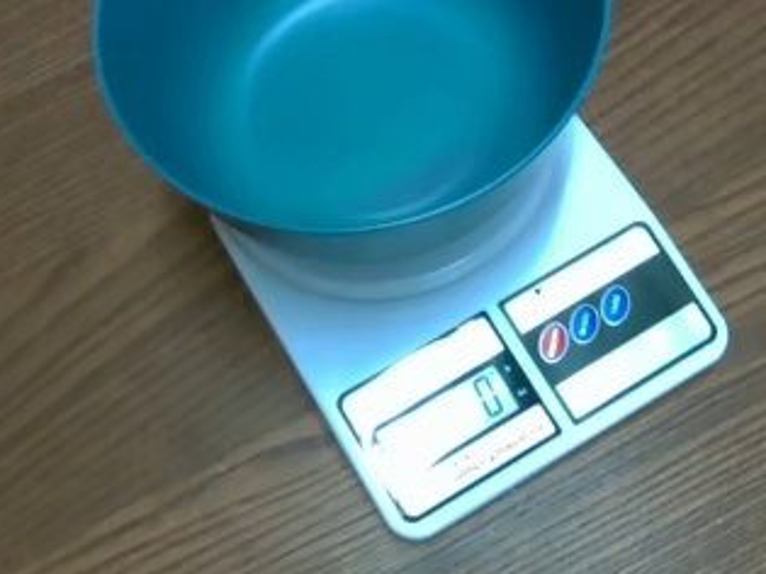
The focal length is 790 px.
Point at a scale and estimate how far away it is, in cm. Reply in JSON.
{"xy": [477, 349], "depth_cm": 30.6}
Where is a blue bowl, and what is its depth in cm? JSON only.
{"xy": [336, 93], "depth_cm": 31.4}
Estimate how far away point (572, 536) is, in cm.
30.6
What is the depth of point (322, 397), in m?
0.30
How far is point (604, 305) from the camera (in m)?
0.31
